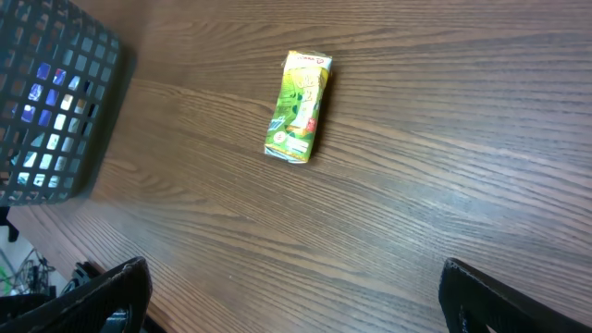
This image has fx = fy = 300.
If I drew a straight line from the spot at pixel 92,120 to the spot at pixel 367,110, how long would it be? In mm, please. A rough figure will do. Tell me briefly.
About 511 mm.
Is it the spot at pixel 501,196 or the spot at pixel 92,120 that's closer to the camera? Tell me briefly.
The spot at pixel 501,196 is the nearer one.
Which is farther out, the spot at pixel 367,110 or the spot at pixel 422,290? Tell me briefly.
The spot at pixel 367,110 is the farther one.
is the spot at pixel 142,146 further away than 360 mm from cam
Yes.
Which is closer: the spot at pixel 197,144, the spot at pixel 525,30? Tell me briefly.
The spot at pixel 525,30.
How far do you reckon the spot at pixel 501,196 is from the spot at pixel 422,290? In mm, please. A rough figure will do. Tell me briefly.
Roughly 118 mm.
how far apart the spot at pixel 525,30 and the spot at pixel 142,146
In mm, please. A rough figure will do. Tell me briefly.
Around 579 mm.
